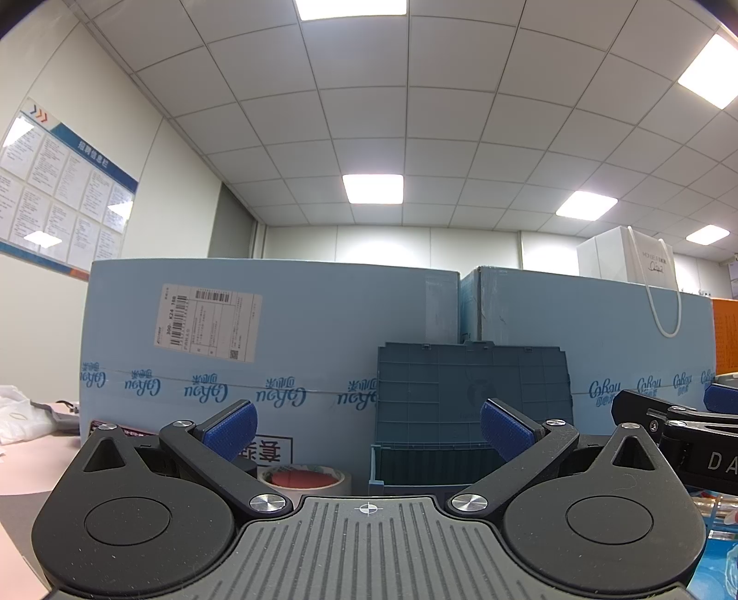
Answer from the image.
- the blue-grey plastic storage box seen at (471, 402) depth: 31 cm.
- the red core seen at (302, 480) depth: 29 cm.
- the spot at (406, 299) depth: 37 cm.
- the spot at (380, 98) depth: 203 cm.
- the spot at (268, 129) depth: 238 cm.
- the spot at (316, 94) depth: 200 cm.
